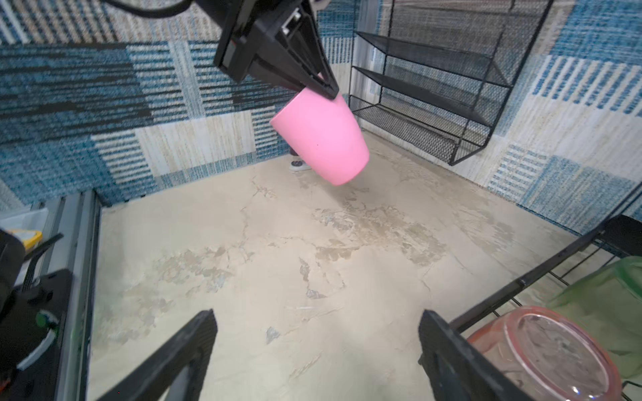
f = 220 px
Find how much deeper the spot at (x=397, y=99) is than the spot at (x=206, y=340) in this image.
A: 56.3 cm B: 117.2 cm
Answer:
A
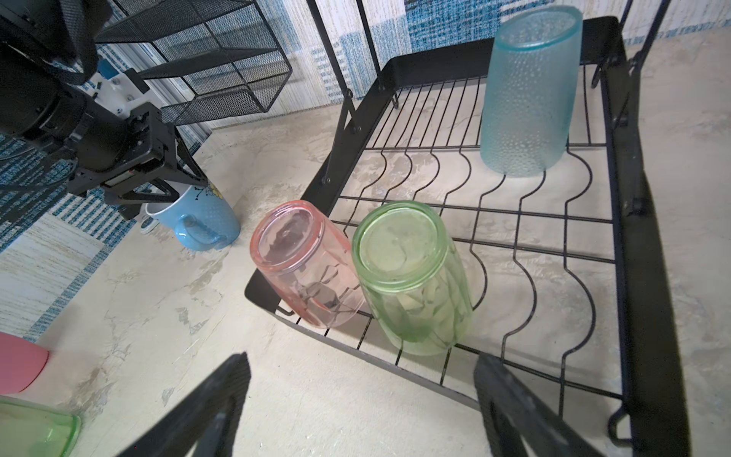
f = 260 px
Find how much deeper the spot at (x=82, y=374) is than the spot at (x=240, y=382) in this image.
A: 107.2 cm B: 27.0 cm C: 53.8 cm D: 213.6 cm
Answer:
B
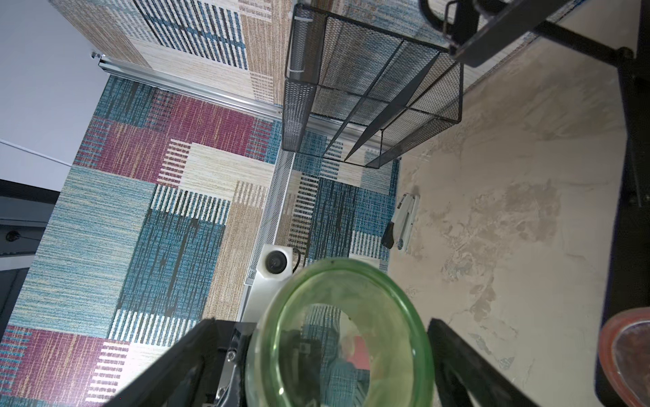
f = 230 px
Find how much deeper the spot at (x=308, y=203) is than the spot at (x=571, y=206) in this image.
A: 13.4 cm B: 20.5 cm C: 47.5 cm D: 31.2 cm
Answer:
C
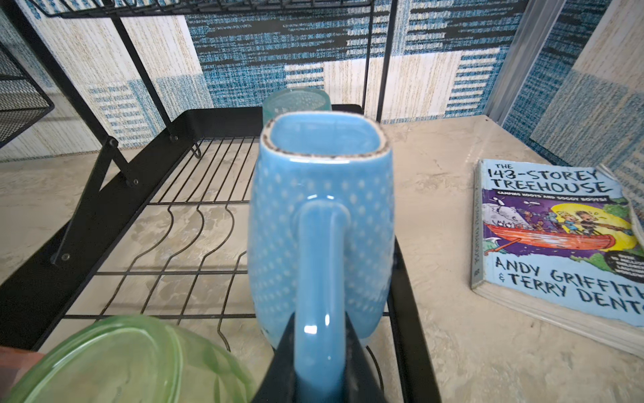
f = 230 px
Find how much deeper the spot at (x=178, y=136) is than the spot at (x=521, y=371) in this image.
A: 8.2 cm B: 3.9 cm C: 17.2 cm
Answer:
C
